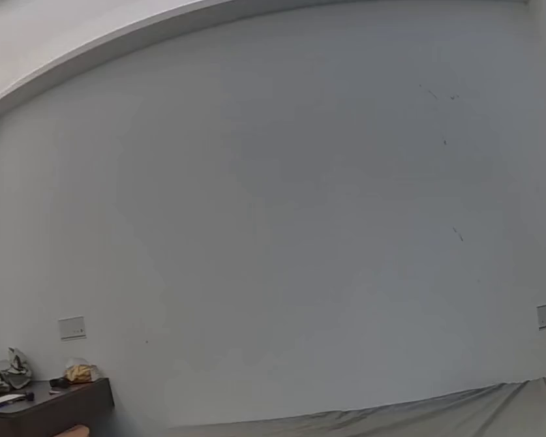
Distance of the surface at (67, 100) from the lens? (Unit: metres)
~1.904 m.
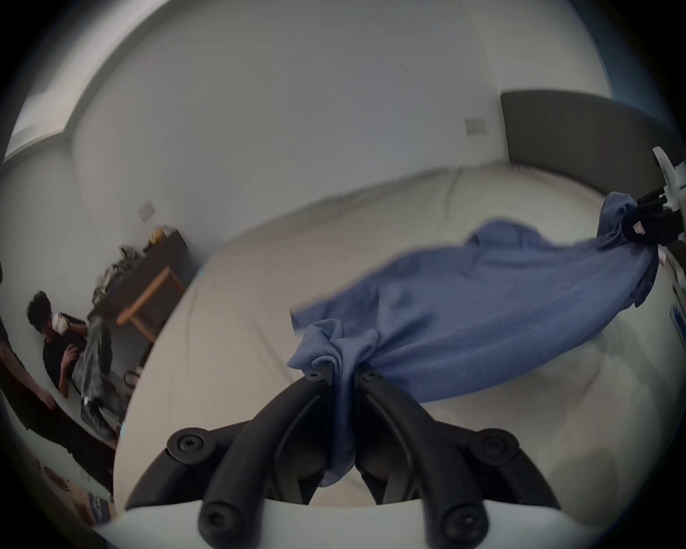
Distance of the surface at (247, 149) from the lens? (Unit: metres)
~0.857 m.
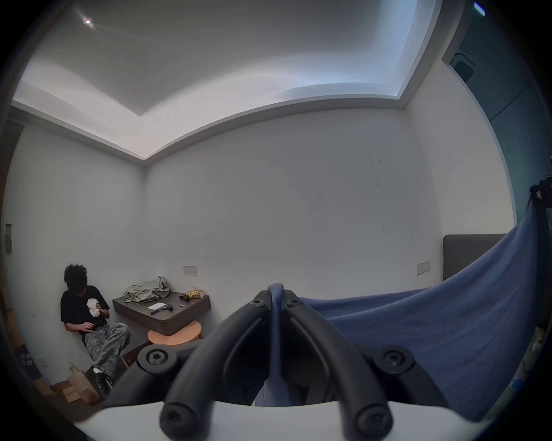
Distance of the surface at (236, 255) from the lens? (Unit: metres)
~1.357 m.
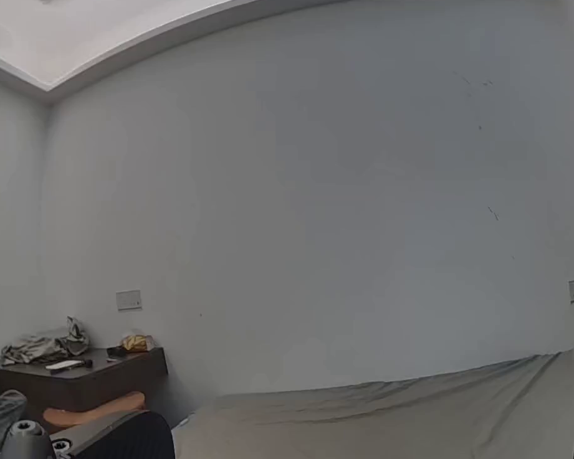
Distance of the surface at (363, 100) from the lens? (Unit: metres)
~1.506 m.
